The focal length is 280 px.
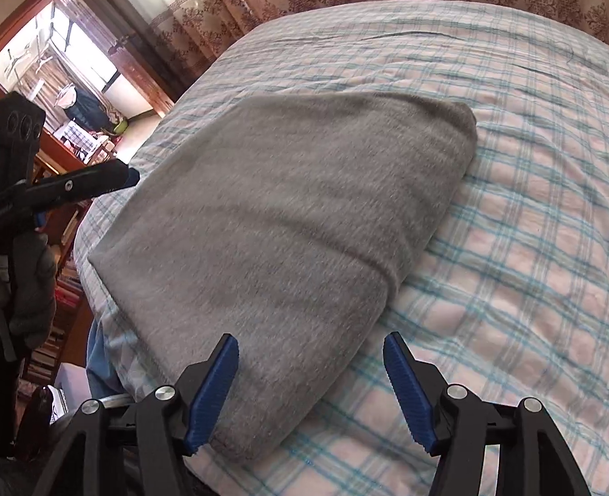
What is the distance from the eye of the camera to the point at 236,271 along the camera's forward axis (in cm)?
15.6

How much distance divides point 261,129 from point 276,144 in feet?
0.104

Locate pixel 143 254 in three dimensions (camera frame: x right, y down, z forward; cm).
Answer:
(-12.3, 0.4, 18.7)

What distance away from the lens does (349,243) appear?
0.456 ft

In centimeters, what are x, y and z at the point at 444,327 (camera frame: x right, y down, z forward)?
(8.0, 4.4, 14.0)

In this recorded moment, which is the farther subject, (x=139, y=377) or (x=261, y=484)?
(x=139, y=377)

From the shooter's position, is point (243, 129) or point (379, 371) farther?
point (243, 129)

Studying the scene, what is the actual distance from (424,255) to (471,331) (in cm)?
5.8

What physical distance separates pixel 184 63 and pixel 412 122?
5.316 feet

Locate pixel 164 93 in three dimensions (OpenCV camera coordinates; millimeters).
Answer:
(-836, -941, 1327)

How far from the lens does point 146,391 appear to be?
0.532 feet

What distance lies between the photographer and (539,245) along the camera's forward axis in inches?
5.24

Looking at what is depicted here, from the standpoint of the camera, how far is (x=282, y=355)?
119mm

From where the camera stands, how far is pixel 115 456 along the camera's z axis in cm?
5.2

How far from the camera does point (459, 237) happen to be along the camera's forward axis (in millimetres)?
163

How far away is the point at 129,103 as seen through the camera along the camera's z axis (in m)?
3.526

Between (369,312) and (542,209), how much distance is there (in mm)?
151

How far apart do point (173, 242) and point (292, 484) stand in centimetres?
17.3

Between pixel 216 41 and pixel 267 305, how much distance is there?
4.471ft

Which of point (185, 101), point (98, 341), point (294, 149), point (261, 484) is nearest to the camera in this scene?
point (261, 484)

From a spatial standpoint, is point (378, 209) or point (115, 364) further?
point (115, 364)

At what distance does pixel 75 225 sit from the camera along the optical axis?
1.453 meters

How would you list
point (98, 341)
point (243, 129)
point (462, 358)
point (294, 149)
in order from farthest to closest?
1. point (98, 341)
2. point (243, 129)
3. point (294, 149)
4. point (462, 358)
